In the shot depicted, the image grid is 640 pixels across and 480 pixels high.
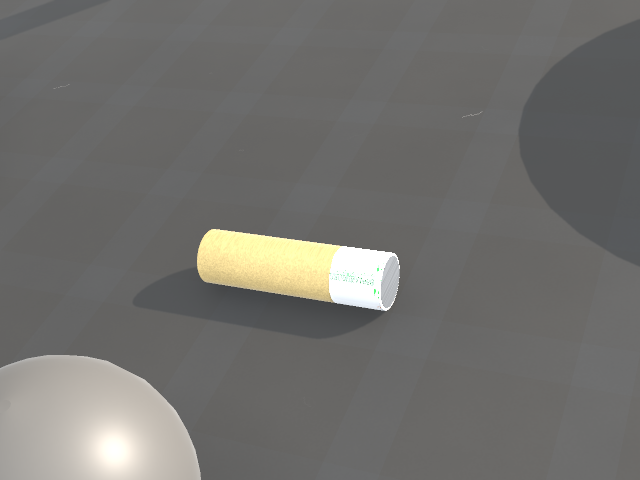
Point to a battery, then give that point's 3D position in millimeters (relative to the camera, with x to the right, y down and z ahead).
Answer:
(300, 268), at (-6, 9, 293)

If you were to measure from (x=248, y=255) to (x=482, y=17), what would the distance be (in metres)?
0.193

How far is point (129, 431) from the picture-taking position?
20.0 centimetres

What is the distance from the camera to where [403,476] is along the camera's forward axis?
9.68 inches

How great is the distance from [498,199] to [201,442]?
135 mm

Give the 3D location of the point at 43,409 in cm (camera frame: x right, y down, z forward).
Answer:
(-5.8, 3.6, 19.6)

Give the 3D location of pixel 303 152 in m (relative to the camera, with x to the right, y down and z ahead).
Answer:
(-0.007, -0.035, 0.370)

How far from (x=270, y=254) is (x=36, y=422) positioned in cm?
11.7

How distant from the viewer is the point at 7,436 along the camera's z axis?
0.630 ft

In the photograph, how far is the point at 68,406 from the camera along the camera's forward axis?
0.198m

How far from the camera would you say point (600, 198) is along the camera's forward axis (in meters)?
0.317

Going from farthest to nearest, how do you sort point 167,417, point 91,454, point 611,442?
1. point 611,442
2. point 167,417
3. point 91,454

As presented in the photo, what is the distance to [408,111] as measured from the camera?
37.9 centimetres

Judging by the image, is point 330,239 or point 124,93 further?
point 124,93

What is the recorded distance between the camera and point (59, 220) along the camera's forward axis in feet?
1.194

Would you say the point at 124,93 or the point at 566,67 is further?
the point at 124,93

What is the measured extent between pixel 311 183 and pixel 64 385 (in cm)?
16.8

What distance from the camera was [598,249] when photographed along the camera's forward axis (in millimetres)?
298
